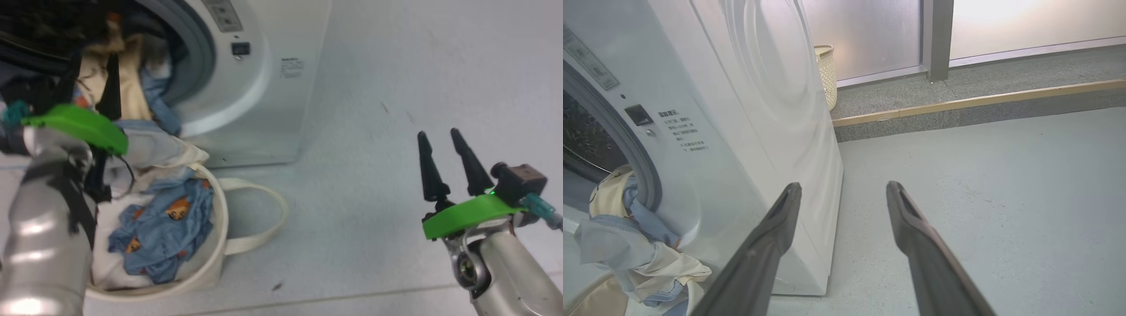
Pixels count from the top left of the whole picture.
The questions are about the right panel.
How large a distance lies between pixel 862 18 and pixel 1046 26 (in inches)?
34.14

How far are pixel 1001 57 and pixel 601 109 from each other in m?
1.381

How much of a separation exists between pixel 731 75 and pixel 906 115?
0.797 metres

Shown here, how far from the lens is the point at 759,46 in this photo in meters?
0.301

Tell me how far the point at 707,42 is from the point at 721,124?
0.259 feet

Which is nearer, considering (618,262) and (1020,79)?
(618,262)

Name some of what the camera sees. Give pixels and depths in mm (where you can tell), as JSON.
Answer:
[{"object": "raised step", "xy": [958, 105], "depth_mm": 880}, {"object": "wicker bin", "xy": [826, 74]}, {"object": "washer", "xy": [761, 110], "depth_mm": 292}]

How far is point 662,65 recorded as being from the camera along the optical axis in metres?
0.178

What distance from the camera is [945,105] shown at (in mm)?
886

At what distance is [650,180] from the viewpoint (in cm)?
29.8

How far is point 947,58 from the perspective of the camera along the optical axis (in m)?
0.980

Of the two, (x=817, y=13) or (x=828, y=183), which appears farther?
(x=817, y=13)

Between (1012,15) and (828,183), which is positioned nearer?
(828,183)

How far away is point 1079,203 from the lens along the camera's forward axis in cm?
55.0

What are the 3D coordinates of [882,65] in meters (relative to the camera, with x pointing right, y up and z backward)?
(0.206, 0.482, -1.146)

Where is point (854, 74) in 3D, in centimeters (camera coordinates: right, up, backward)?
(6.3, 44.7, -118.4)

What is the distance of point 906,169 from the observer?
2.606 ft

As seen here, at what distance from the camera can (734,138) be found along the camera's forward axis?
234 millimetres
